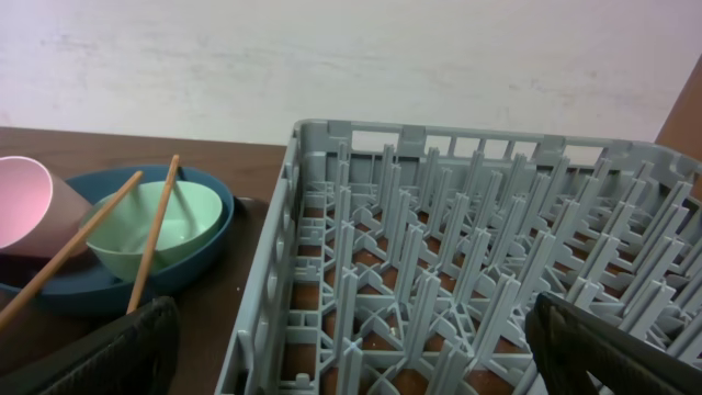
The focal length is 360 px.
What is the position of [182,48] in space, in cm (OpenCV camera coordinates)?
(-25.0, -22.3, 53.6)

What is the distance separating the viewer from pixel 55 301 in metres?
0.252

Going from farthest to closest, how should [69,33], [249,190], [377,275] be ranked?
[69,33] → [249,190] → [377,275]

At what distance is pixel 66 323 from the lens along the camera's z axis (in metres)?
0.280

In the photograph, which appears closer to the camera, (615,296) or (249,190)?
(615,296)

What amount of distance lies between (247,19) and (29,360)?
467 millimetres

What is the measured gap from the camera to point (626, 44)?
1.781ft

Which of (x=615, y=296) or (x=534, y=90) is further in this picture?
(x=534, y=90)

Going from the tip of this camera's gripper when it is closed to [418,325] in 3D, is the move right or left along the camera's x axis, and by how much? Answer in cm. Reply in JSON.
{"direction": "right", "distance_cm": 5.0}

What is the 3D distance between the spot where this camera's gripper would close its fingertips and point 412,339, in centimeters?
18.3

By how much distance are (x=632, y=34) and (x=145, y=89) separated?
2.494 feet

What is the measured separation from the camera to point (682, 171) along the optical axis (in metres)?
0.422

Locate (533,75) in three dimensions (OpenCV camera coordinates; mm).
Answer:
(297, -193, 564)

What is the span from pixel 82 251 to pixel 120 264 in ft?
0.300

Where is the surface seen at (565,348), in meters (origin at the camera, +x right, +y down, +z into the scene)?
(0.050, 0.035, 0.081)

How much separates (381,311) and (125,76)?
53.8 centimetres

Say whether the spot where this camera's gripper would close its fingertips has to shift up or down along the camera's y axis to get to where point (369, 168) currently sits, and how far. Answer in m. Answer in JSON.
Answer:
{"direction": "up", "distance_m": 0.071}

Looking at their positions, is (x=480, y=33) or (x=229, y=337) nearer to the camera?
(x=229, y=337)

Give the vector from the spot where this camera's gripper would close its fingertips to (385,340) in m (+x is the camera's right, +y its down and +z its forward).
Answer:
(0.030, 0.079, 0.185)

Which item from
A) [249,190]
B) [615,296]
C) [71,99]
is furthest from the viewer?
[71,99]

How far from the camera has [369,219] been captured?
416 mm

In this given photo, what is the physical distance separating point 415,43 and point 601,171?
0.312m

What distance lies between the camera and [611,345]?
6.7 cm

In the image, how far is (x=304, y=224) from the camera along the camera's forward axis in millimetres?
406

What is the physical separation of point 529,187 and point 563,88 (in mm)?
236

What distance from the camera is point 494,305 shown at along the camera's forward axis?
254mm

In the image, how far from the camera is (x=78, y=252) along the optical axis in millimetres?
342
